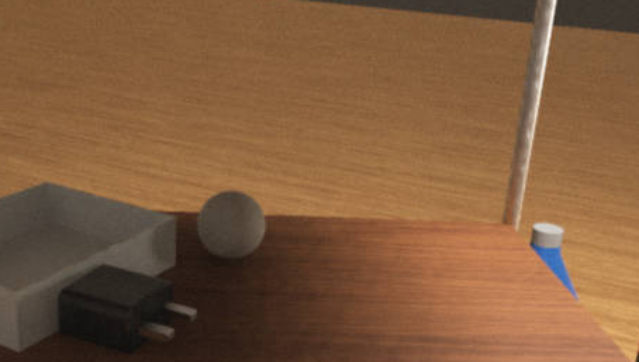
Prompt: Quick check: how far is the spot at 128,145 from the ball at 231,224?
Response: 175.4 cm

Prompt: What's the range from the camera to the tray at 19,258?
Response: 45.8 cm

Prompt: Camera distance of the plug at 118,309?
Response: 36.9 cm

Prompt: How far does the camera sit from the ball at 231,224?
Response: 46.7 cm

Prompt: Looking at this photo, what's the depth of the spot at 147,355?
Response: 37.8 cm

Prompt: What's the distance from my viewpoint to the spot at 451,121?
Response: 264.5 cm

